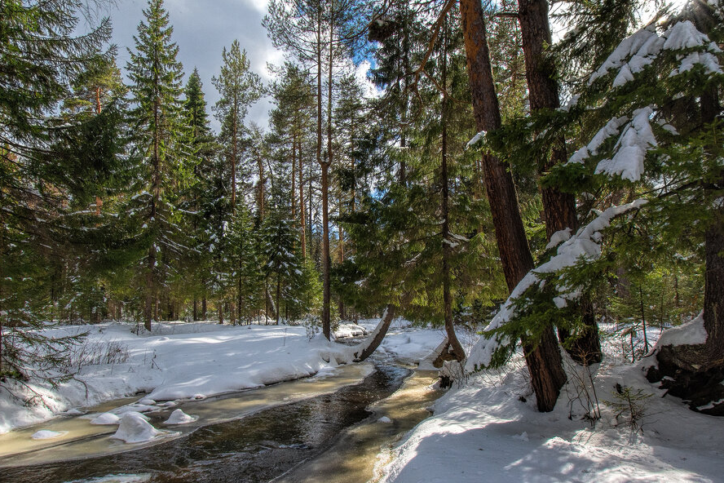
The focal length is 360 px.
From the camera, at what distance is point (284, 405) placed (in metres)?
7.31

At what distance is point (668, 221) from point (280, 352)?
10.4m

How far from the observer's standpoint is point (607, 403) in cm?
457

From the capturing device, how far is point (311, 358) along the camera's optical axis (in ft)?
37.7

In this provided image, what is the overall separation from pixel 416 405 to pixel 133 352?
26.2 feet

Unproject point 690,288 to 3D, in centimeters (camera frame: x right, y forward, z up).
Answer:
(780, 918, -116)

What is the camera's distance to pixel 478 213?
998 cm

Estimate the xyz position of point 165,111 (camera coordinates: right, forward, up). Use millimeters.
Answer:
(-8760, 15703, 5699)

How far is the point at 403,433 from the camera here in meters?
5.58

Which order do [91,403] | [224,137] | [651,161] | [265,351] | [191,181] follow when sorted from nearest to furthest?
[651,161] < [91,403] < [265,351] < [191,181] < [224,137]

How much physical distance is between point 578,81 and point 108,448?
8.17 meters

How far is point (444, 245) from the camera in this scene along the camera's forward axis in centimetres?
969

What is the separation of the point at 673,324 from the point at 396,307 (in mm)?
6395

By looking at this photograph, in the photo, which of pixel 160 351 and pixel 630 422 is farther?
pixel 160 351

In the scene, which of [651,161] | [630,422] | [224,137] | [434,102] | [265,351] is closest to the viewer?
[651,161]

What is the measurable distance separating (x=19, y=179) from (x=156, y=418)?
670cm

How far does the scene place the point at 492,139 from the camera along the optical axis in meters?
4.27

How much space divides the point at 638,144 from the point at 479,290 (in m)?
7.54

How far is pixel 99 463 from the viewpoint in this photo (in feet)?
13.9

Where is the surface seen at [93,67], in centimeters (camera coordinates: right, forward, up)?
(-603, 788, 387)

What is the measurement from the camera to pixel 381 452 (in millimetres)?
4872

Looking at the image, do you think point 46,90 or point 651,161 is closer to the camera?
point 651,161

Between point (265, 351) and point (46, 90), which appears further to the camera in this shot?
point (265, 351)
